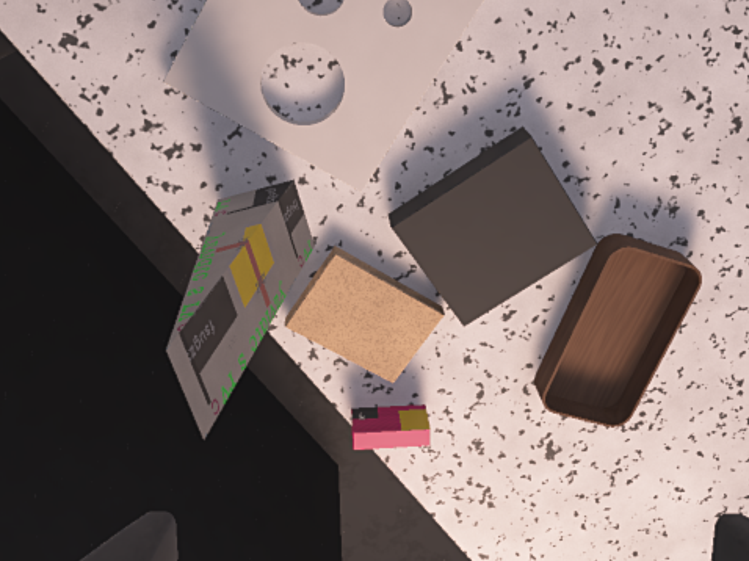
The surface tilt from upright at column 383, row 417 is 0°.
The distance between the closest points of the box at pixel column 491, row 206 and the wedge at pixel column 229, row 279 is 0.051 m.
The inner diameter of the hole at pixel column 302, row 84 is 0.049 m.
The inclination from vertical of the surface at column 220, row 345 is 15°.
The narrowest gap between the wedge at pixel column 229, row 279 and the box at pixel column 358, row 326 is 0.011 m.
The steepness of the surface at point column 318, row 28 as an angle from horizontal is 0°.
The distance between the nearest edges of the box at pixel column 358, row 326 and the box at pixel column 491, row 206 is 0.007 m.
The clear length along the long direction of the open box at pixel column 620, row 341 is 0.128 m.
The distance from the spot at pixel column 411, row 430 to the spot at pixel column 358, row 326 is 0.082 m.
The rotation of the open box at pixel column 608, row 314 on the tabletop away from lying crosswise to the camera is 71°.
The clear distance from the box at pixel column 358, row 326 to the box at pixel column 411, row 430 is 0.027 m.
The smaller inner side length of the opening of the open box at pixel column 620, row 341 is 0.066 m.
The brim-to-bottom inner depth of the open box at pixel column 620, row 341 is 0.021 m.
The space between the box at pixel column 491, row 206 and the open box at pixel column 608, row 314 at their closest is 0.012 m.
